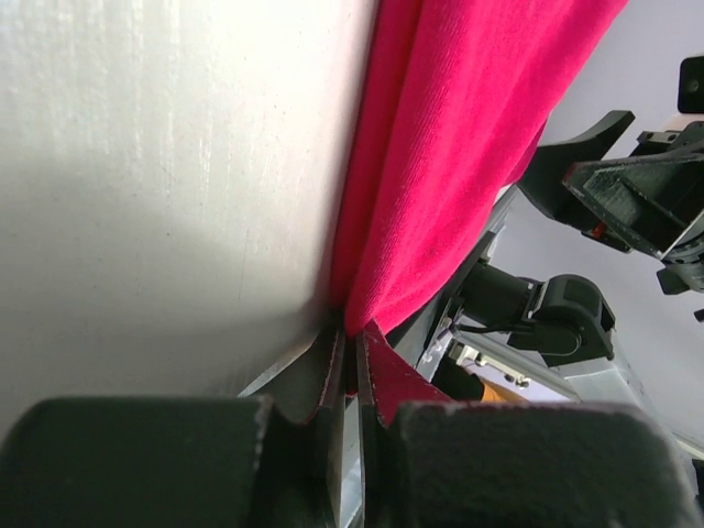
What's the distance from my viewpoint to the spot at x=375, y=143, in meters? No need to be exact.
about 0.11 meters
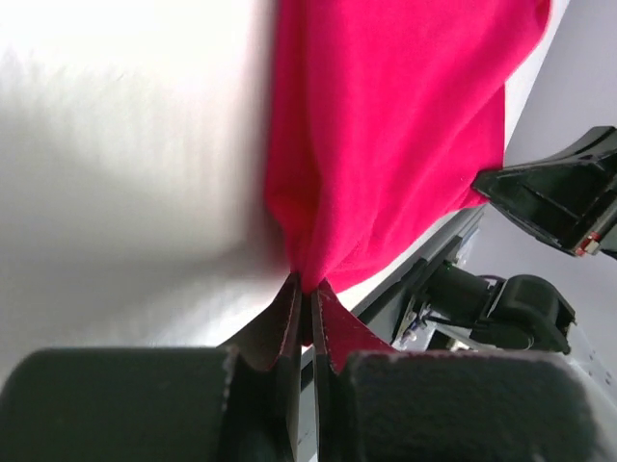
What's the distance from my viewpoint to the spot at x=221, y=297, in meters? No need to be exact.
about 0.14 meters
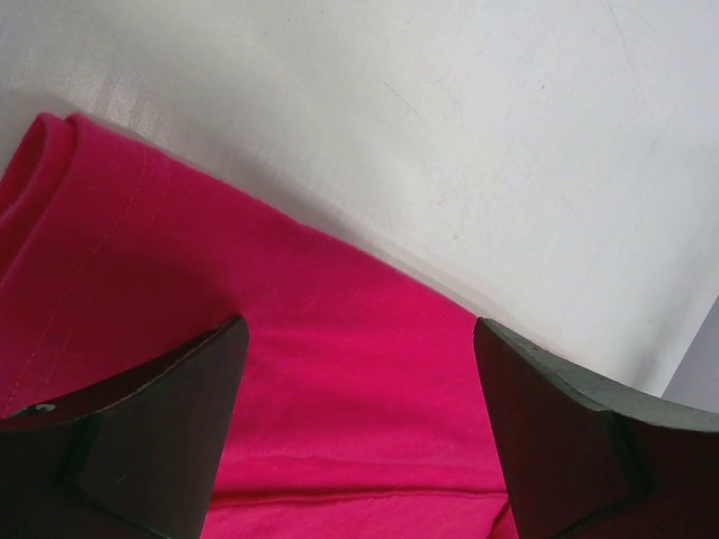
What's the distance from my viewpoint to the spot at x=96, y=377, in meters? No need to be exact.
about 0.12 meters
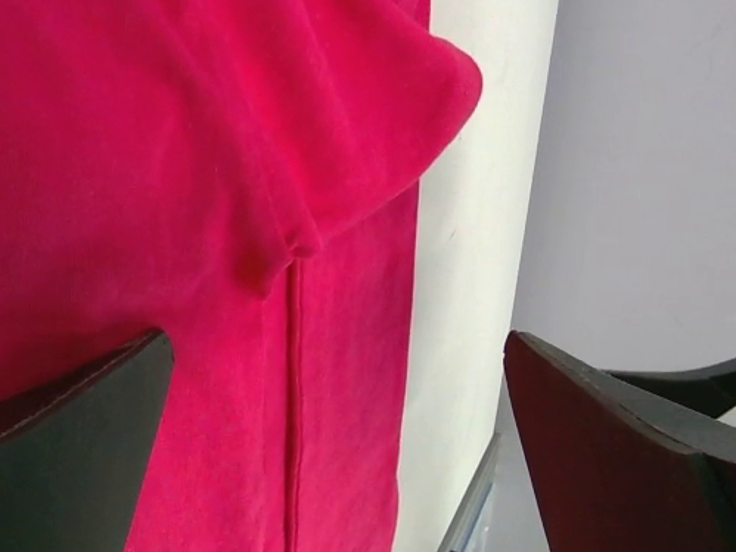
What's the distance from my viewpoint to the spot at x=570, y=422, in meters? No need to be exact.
about 0.11 meters
